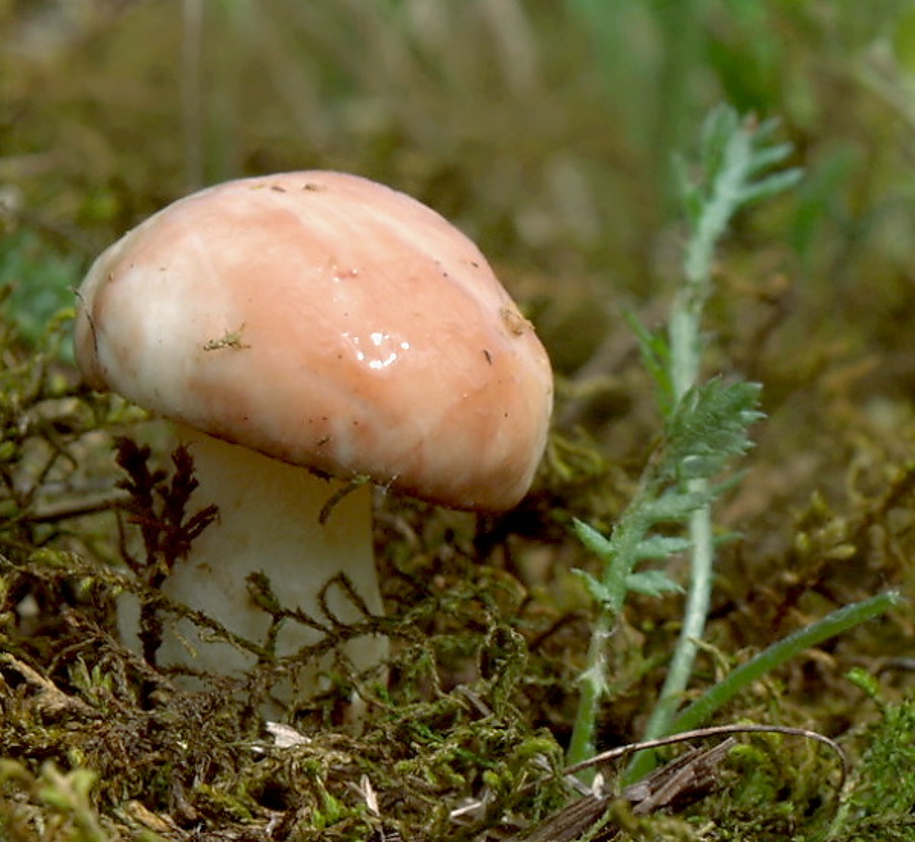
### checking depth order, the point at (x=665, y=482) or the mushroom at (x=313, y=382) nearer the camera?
The mushroom at (x=313, y=382), I think.

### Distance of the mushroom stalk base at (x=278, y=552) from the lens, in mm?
189 mm, roughly.

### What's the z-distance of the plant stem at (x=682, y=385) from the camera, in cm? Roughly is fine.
21 cm.

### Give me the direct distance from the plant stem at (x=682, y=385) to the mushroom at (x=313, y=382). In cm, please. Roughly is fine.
About 6 cm, straight-line.

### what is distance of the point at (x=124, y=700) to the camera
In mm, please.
I'd say 171 mm.

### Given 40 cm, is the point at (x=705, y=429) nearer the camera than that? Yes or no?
Yes.

